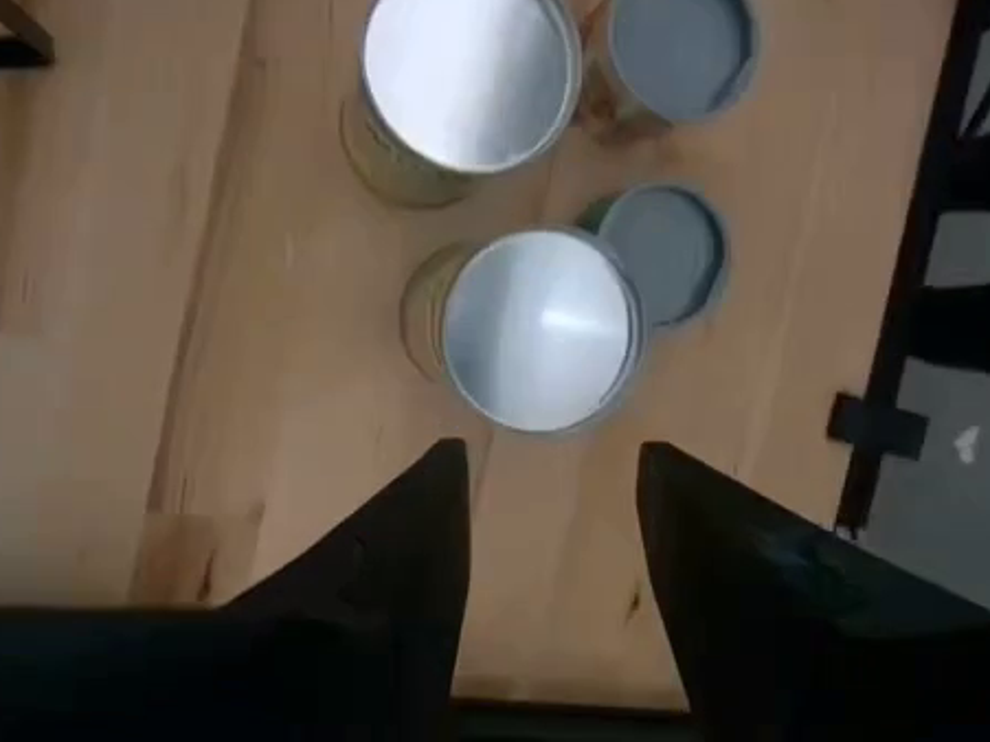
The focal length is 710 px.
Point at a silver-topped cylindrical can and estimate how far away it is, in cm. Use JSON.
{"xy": [462, 102], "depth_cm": 21.4}
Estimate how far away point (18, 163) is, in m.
0.270
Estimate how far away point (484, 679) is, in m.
0.342
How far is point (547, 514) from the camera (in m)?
0.342
